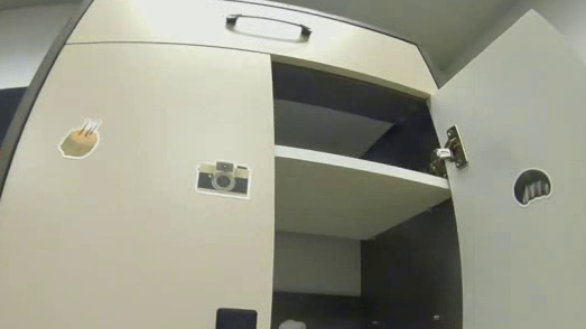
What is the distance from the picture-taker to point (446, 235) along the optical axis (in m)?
0.443

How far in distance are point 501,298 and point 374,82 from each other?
0.346 m

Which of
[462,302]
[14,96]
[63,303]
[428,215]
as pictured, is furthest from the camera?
[14,96]

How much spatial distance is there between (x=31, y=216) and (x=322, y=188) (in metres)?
0.330

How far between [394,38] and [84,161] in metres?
0.533

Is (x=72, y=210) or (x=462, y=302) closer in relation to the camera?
(x=72, y=210)

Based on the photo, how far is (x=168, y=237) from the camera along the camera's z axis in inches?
11.10

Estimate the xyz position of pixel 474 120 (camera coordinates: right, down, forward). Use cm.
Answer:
(22.7, -7.8, 40.9)

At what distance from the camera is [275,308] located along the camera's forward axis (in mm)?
558

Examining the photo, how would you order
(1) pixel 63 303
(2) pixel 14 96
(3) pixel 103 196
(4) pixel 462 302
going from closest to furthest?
(1) pixel 63 303 < (3) pixel 103 196 < (4) pixel 462 302 < (2) pixel 14 96

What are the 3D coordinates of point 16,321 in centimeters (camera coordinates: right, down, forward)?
(-22.2, 13.3, 19.8)

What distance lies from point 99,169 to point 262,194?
15.5 centimetres

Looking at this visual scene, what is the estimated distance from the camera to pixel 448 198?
1.488 ft

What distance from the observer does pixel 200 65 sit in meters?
0.410

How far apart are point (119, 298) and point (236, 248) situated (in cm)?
11.1

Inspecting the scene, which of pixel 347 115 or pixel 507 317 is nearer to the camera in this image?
pixel 507 317

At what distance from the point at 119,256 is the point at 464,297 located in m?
0.380

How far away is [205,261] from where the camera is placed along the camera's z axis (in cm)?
28.1

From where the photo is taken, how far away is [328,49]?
49.5 cm

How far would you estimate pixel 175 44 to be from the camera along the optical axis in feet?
1.399

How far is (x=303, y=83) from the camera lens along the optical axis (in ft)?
1.659

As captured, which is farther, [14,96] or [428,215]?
[14,96]

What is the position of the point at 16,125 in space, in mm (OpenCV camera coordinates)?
(-277, -69, 296)
